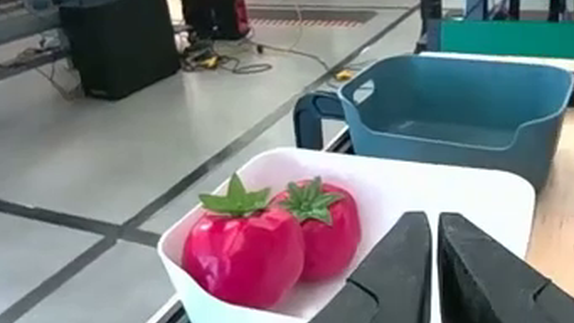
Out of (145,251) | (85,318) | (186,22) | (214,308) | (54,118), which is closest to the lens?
(214,308)

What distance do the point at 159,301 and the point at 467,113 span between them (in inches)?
56.35

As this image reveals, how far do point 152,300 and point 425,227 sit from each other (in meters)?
1.798

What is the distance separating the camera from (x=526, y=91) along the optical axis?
0.510 meters

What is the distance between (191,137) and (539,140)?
2648mm

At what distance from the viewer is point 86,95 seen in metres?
3.810

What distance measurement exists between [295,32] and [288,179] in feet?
14.257

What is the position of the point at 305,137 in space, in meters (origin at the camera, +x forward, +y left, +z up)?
(0.617, -0.023, 0.028)

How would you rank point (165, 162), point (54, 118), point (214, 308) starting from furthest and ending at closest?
point (54, 118)
point (165, 162)
point (214, 308)

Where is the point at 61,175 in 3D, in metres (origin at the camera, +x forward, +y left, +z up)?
(2.740, 1.018, -0.063)

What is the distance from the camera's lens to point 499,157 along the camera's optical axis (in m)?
0.411

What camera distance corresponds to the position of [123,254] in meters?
2.050

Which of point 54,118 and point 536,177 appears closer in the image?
point 536,177

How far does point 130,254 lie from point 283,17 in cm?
352.3

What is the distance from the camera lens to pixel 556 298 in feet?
0.214

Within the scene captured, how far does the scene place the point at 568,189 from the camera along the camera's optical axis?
44.3cm

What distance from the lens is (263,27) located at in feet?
16.087

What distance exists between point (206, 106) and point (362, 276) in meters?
3.300

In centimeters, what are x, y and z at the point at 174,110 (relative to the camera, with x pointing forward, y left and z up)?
(336.4, 64.1, 30.4)

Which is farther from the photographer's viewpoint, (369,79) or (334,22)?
(334,22)

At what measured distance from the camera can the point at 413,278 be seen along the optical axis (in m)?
0.074

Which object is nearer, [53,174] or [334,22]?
[53,174]

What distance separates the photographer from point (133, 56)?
144.72 inches
